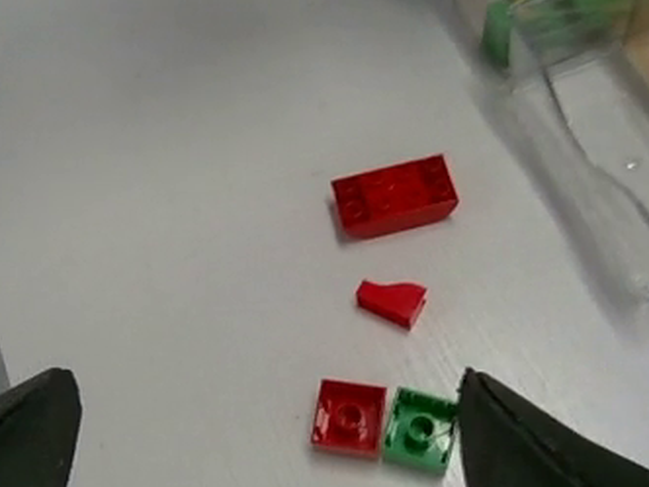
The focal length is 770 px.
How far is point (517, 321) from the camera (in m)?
0.394
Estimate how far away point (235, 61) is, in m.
0.488
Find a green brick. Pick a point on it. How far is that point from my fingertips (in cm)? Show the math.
Where the fingertips would meet: at (267, 390), depth ~ 14.9 cm
Green brick: at (419, 441), depth ~ 35.4 cm
Ahead = object depth - fingertip depth = 35.4 - 14.9 = 20.5 cm
Right of the fingertips ~ 6.2 cm
Down from the fingertips ~ 4.6 cm
Distance = sqrt(ahead**2 + right**2 + down**2) = sqrt(20.5**2 + 6.2**2 + 4.6**2) = 21.9 cm
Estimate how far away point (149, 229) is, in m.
0.444
